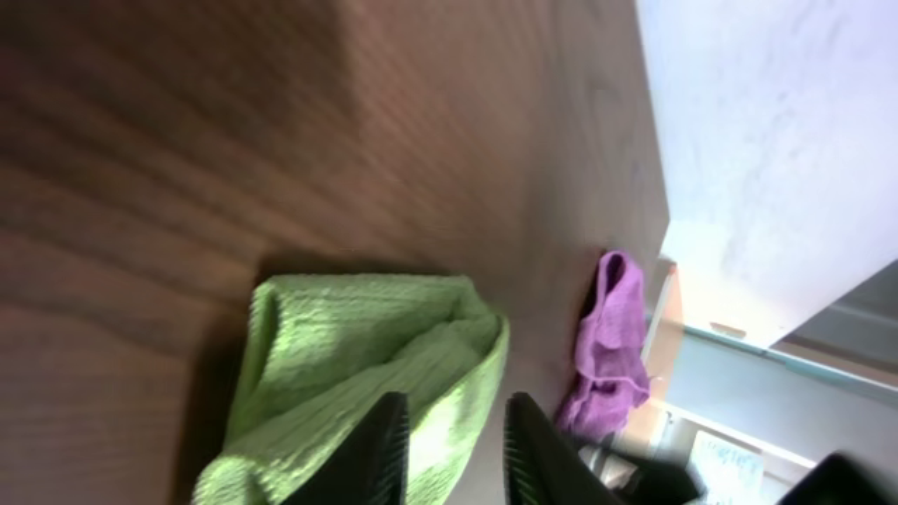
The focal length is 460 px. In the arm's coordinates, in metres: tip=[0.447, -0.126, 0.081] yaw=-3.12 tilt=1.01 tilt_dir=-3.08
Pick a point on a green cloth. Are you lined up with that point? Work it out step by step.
Green cloth: at (359, 335)
Spot straight below the gripper: (202, 297)
Offset right in the picture ≈ 0.042 m
Offset up in the picture ≈ -0.029 m
Picture right, in the arm's axes = (cos(yaw), sin(yaw)) = (cos(-3.12), sin(-3.12)) = (-1.000, -0.022)
Picture up, in the arm's axes = (-sin(yaw), cos(yaw)) = (0.022, -1.000)
Move = offset right * picture right + offset up * picture up = 0.042 * (-1.000, -0.022) + (-0.029) * (0.022, -1.000) = (-0.043, 0.028) m
New position = tip + move = (0.447, -0.126) + (-0.043, 0.028) = (0.404, -0.098) m
Distance to move = sqrt((-0.043)^2 + 0.028^2) = 0.051 m
Lined up (within 0.02 m)? 0.051 >= 0.02, so no
